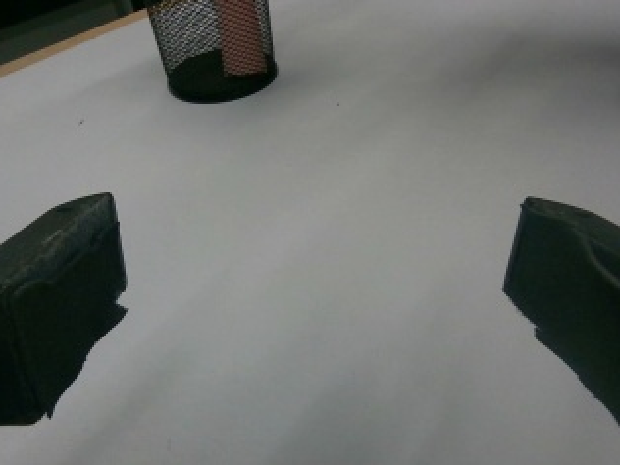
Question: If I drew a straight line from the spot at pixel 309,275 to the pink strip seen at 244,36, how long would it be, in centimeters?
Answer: 19.7 cm

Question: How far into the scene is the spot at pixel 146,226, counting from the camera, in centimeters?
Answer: 20.6 cm

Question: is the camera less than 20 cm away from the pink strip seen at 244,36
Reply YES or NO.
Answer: NO

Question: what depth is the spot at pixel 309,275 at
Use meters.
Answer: 0.179 m

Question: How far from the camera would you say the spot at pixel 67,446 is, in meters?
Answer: 0.132 m

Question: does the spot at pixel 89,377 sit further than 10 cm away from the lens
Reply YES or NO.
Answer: YES

